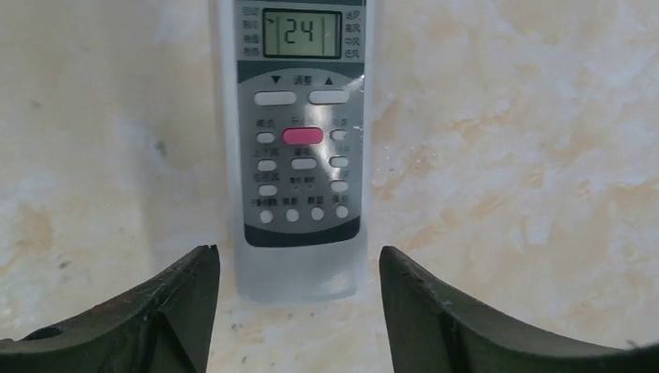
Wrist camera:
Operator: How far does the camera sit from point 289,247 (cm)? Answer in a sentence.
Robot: Point 289,247 appears at a camera distance of 15.5 centimetres.
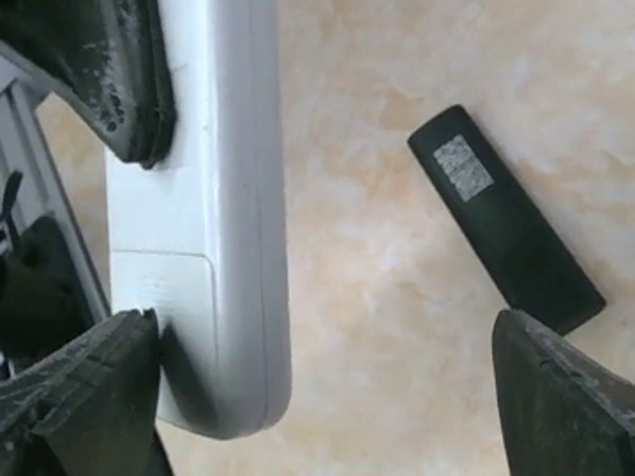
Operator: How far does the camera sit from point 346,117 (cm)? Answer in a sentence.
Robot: Point 346,117 appears at a camera distance of 50.5 centimetres.
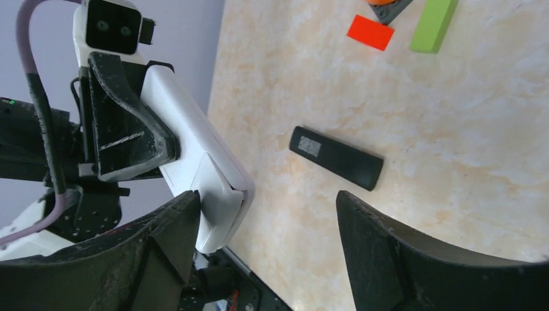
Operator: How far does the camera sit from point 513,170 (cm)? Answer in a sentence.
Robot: Point 513,170 appears at a camera distance of 22.6 centimetres.
